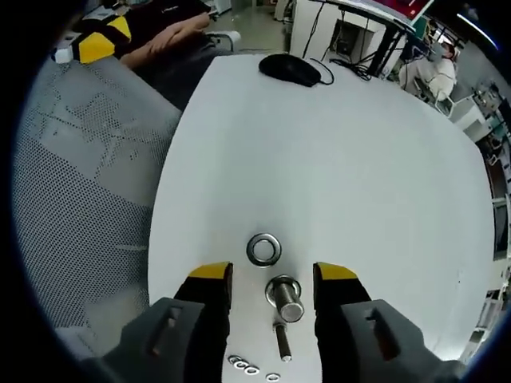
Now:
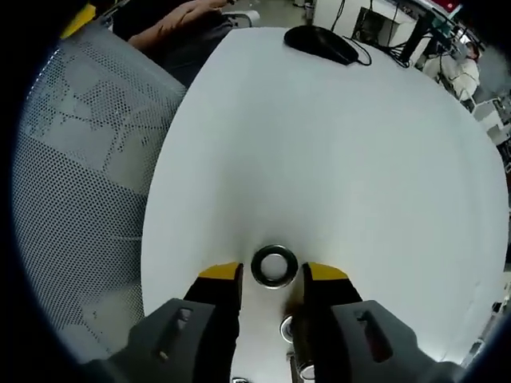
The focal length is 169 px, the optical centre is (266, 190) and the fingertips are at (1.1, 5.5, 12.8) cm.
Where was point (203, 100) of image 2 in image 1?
[196, 123]
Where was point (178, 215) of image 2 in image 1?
[180, 219]
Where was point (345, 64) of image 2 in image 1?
[309, 86]
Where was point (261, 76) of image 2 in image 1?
[239, 103]
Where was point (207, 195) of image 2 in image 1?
[205, 201]
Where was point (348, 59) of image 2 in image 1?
[311, 81]
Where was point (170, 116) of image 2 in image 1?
[168, 137]
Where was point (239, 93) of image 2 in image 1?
[224, 119]
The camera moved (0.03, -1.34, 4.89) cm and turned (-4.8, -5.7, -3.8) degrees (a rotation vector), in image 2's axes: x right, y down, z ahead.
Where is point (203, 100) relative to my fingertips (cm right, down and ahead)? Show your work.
Match in image 1: (196, 123)
Lens distortion: large, but it mostly cancels out here
Corrected for the turn = (196, 123) rotated by (4.8, 5.7, 3.8) degrees = (218, 105)
Shift in x = 218 - 203 = 15 px
Pixels from centre = 218 - 266 = -48 px
Depth = (focal length * move right - pixels from centre * move ahead) / shift = (169 * 0.03 - (-48) * 4.89) / 15 = (5.07 - (-234.72)) / 15 = 239.79 / 15 = 16.0 cm
Right of the camera ~ -7.0 cm
Down from the camera ~ -10.1 cm
From the fingertips = (right, down, depth) - fingertips = (-7.0, -10.1, 16.0) - (1.1, 5.5, 12.8) = (-8.1, -15.6, 3.2) cm
Between the fingers? no
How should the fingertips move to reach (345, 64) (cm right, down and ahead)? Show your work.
Match in image 1: (309, 86)
Lens distortion: too large to triangulate
Estimated depth ~ 17.1 cm
Right of the camera ~ 11.4 cm
Down from the camera ~ -18.1 cm
From the fingertips = (right, down, depth) - fingertips = (11.4, -18.1, 17.1) - (1.1, 5.5, 12.8) = (10.3, -23.6, 4.3) cm
Between the fingers? no
